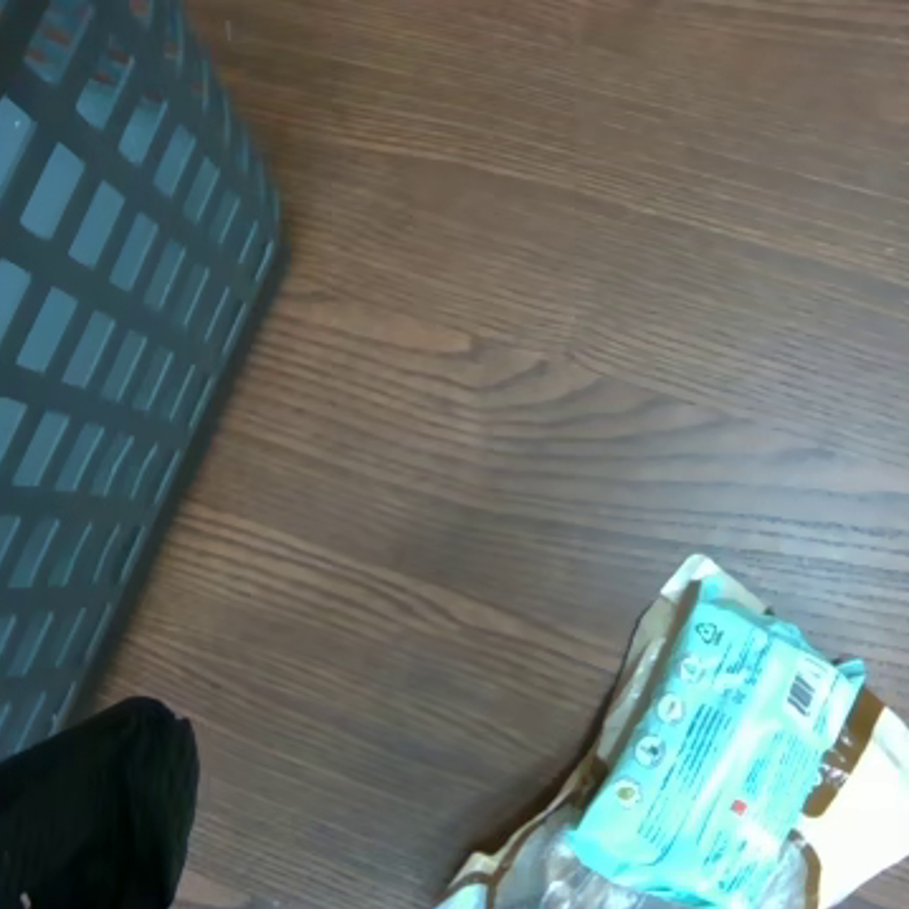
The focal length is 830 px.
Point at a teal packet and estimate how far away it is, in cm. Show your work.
Position in the image: (689, 819)
Edges: (639, 714), (803, 800)
Apparent size = √((803 − 639)² + (800 − 714)²) = 185 px
Actual size ≈ 7.4 cm
Distance from the camera = focal length × actual size ÷ apparent size = 830 × 7.4 ÷ 185 = 33.2 cm
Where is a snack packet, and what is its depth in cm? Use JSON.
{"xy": [758, 786], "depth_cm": 33.2}
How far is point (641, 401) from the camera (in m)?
0.407
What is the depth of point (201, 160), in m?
0.292
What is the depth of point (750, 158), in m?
0.424
